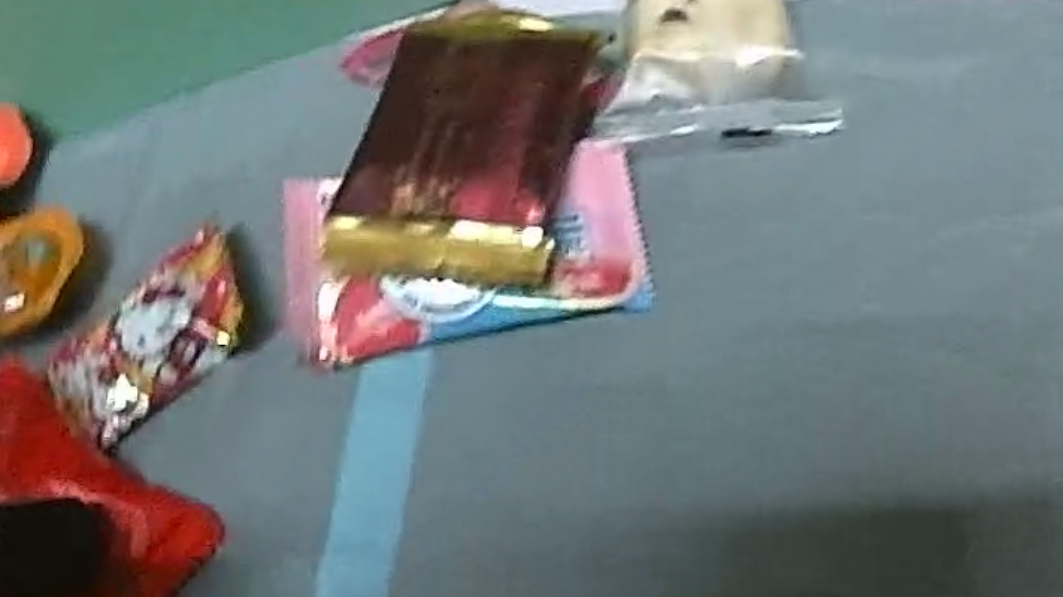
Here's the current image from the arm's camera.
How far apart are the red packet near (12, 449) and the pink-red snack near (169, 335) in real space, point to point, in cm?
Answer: Roughly 4.3 cm.
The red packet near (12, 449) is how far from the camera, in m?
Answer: Roughly 0.232 m.
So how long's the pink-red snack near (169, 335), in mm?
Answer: Roughly 51 mm.
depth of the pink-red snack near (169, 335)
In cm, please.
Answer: Roughly 24.4 cm.
